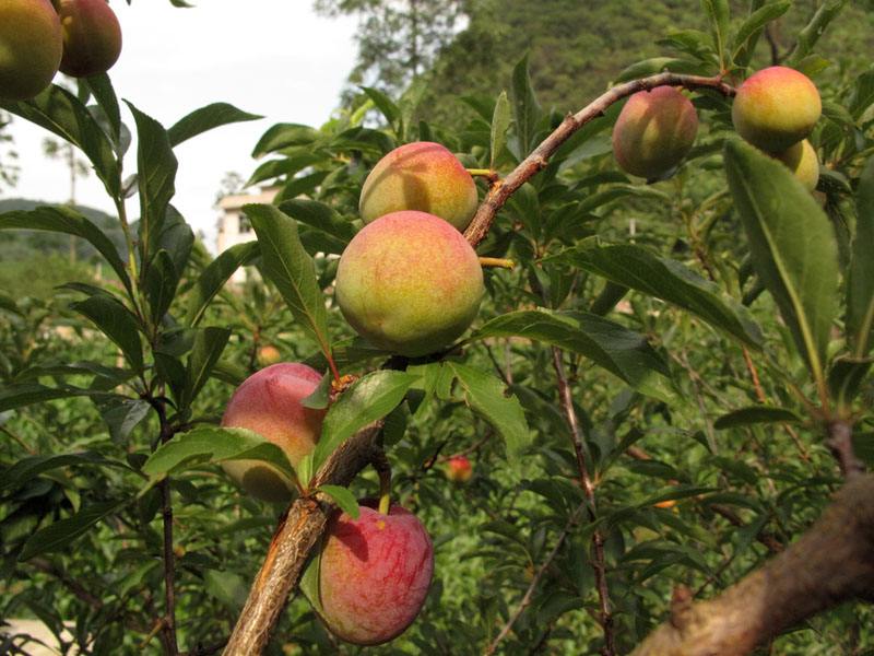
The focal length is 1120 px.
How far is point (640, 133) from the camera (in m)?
0.542
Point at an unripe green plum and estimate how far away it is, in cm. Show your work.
Position in the image: (409, 283)
Edge pixels: (340, 262), (479, 304)
Span in the image = √((479 - 340)² + (304 - 262)²) = 145 px
Real span ≈ 4.9 cm
Depth = focal length · real span / span in the image = 1120 · 4.9 / 145 = 37.8 cm
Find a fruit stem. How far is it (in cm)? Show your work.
Position in the image: (384, 481)
Edge pixels: (380, 451), (386, 514)
Span in the image = √((386 - 380)² + (514 - 451)²) = 63 px
Real span ≈ 2.3 cm
Depth = focal length · real span / span in the image = 1120 · 2.3 / 63 = 40.9 cm
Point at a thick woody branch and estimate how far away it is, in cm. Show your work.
Position in the image: (567, 132)
Edge pixels: (464, 231), (720, 78)
Span in the image = √((720 - 464)² + (231 - 78)²) = 298 px
Real span ≈ 11.1 cm
Depth = focal length · real span / span in the image = 1120 · 11.1 / 298 = 41.7 cm
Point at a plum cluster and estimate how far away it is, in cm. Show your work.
Position in the image: (753, 118)
Edge pixels: (613, 136), (821, 112)
Span in the image = √((821 - 613)² + (136 - 112)²) = 209 px
Real span ≈ 9.6 cm
Depth = focal length · real span / span in the image = 1120 · 9.6 / 209 = 51.4 cm
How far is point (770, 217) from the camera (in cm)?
30.4
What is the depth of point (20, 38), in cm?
42.1
